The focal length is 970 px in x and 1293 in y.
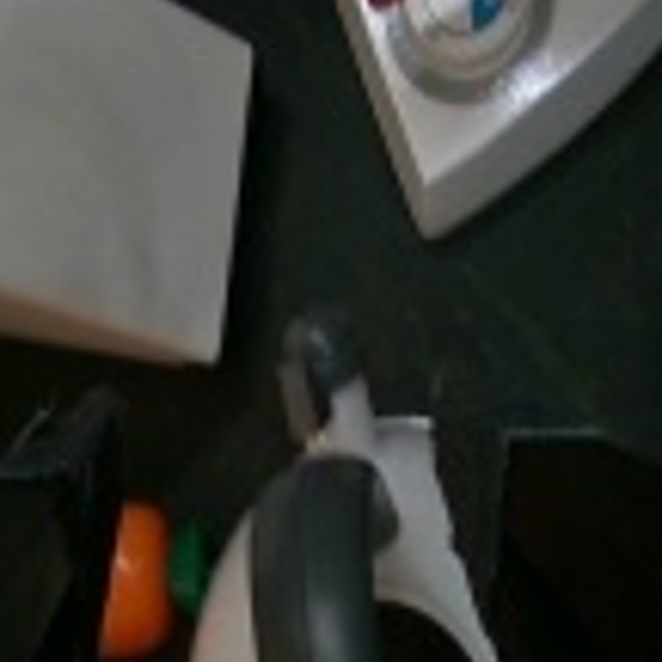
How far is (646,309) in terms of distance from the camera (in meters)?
0.284

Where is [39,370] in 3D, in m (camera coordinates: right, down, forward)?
(-0.098, 0.010, 0.317)

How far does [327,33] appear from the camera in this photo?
0.314 metres

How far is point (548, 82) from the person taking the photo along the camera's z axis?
0.907 ft

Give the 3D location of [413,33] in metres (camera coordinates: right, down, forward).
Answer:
(0.023, -0.063, 0.273)

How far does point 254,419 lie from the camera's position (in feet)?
0.981

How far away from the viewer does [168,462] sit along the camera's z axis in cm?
30.2

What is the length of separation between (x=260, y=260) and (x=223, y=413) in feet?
0.126

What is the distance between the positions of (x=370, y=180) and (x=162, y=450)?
9.1 centimetres

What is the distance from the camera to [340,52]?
1.024ft

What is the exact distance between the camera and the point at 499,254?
29.3cm

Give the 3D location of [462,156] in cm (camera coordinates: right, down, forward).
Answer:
(3.7, -3.7, 27.8)

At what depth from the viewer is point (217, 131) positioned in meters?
0.283

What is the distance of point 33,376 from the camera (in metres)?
0.317
